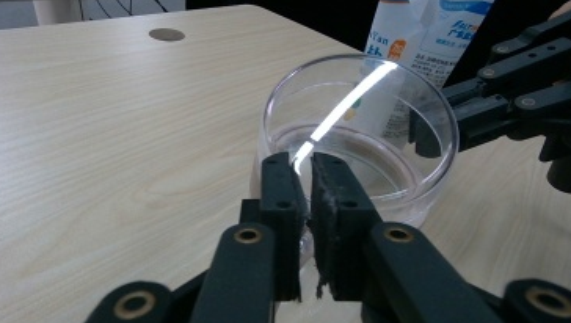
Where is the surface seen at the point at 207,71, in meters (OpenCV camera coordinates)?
(-0.095, -0.110, 0.410)

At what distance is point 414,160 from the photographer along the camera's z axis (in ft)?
0.532

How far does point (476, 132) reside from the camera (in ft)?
0.524

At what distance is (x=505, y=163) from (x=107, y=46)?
0.478m

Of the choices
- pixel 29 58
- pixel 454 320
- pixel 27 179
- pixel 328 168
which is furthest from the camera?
pixel 29 58

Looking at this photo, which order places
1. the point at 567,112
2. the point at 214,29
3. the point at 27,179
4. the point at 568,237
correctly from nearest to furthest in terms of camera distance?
the point at 567,112 < the point at 27,179 < the point at 568,237 < the point at 214,29

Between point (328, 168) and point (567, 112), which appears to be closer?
point (328, 168)

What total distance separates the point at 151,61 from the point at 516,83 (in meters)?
0.370

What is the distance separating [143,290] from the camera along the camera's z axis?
0.198 ft

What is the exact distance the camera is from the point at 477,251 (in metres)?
0.260

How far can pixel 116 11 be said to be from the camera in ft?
4.275

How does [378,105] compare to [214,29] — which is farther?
[214,29]

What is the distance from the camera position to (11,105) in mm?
288

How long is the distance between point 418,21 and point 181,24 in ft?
1.345

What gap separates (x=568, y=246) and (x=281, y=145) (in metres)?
0.272

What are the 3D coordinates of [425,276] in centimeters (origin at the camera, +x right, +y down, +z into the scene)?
(2.4, 2.0, 6.0)

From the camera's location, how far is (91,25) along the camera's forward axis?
1.476 feet

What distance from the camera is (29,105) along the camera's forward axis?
293mm

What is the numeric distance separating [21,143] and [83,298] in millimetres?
152

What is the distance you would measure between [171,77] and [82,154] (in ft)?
0.506

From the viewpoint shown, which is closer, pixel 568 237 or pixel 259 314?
pixel 259 314

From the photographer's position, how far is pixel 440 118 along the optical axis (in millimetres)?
150

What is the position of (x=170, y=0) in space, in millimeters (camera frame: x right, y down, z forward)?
(-496, -692, 1434)
